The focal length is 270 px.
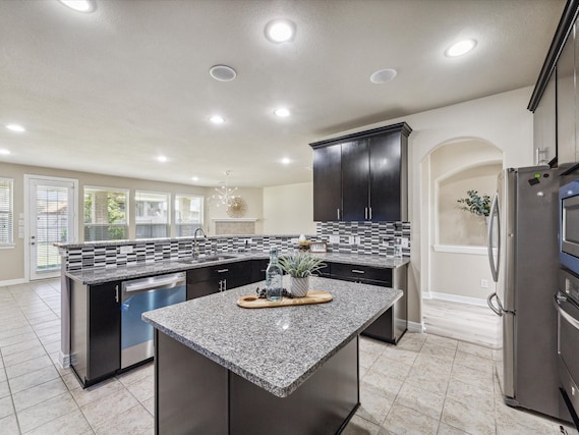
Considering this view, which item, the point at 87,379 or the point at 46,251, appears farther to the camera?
the point at 46,251

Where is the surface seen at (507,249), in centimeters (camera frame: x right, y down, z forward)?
(158, 23, 200)

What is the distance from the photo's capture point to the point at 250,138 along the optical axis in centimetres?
408

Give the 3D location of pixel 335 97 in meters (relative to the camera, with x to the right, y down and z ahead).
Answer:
(0.46, -1.21, 2.73)

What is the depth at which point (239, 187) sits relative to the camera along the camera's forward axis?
31.4 feet

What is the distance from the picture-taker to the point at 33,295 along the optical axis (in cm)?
467

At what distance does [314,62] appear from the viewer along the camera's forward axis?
2.10 meters

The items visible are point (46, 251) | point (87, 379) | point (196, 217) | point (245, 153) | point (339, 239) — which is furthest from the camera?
point (196, 217)

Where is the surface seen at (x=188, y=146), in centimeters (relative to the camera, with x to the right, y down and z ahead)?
(-169, -120, 447)

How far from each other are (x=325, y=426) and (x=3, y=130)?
514 centimetres

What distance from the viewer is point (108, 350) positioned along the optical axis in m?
2.23

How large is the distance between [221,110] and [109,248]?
1885mm

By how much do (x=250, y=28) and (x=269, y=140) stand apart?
8.16ft

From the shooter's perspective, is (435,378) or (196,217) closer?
(435,378)

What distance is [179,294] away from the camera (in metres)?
2.72

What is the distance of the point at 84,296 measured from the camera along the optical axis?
214 cm

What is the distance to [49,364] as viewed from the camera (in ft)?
8.21

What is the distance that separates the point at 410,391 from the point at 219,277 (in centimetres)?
217

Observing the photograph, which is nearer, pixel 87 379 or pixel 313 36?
pixel 313 36

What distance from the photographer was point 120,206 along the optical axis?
7220mm

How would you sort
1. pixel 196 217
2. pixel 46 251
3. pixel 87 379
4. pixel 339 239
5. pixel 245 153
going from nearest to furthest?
pixel 87 379 < pixel 339 239 < pixel 245 153 < pixel 46 251 < pixel 196 217

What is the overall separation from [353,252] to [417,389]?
1.87 meters

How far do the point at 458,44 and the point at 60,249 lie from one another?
12.1 feet
